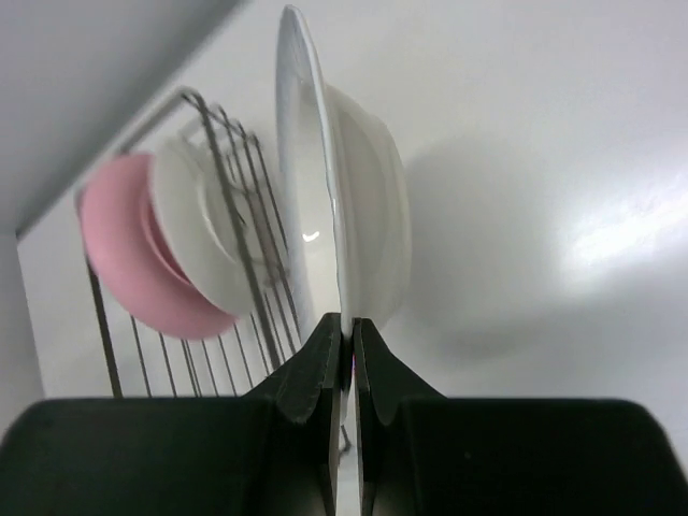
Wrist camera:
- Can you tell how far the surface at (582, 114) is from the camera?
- 34 centimetres
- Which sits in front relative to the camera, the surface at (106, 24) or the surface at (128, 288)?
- the surface at (128, 288)
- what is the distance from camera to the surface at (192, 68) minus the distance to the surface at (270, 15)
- 8 centimetres
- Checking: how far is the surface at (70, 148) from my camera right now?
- 75 centimetres
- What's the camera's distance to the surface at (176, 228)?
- 34 centimetres
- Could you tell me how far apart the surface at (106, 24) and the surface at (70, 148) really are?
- 28 centimetres
